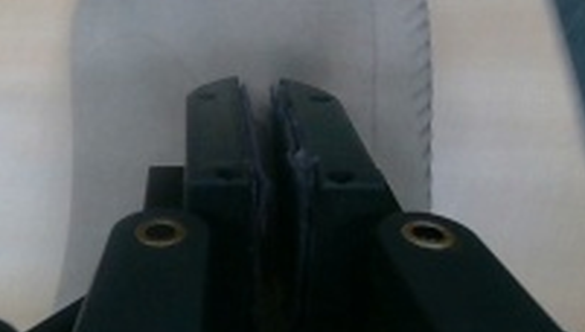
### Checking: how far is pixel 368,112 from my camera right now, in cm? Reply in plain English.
In camera coordinates, pixel 368,112 has a depth of 16.6cm.

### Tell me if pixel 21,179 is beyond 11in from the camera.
No.

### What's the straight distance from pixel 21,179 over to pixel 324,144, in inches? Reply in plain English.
Going straight from pixel 21,179 to pixel 324,144 covers 4.1in.

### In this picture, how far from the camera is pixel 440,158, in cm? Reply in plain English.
The z-distance from the camera to pixel 440,158 is 18.0cm.

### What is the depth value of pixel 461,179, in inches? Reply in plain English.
Pixel 461,179 lies at roughly 7.0in from the camera.

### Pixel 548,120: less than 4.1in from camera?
No.

